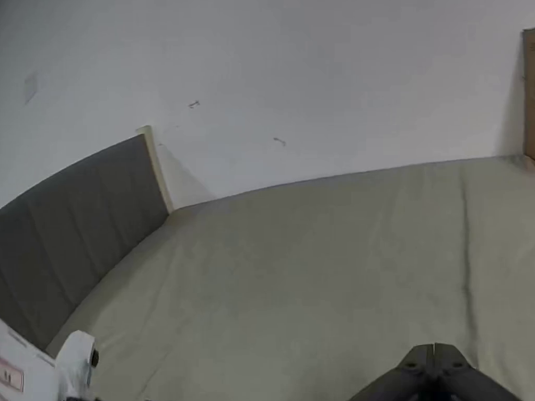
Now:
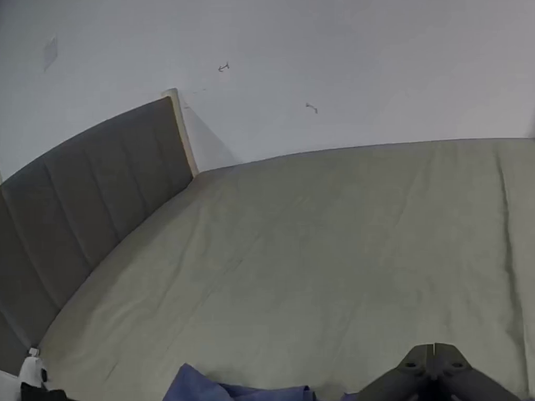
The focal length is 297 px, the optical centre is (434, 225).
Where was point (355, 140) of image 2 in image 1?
[324, 170]
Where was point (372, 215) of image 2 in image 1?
[338, 246]
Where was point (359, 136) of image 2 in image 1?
[328, 166]
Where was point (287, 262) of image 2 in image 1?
[256, 296]
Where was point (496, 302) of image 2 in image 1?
[455, 324]
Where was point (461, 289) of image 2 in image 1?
[420, 314]
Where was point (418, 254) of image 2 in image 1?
[380, 281]
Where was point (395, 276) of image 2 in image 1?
[357, 305]
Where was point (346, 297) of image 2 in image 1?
[310, 327]
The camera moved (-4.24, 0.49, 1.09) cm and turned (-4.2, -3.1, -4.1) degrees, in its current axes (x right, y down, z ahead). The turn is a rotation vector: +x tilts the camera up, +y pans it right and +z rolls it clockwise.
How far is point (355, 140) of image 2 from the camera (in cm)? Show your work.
In image 1: (324, 170)
Lens distortion: too large to triangulate
Estimated depth ≈ 102.9 cm
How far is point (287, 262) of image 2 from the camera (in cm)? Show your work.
In image 1: (256, 296)
Lens distortion: too large to triangulate
Estimated depth ≈ 46.6 cm
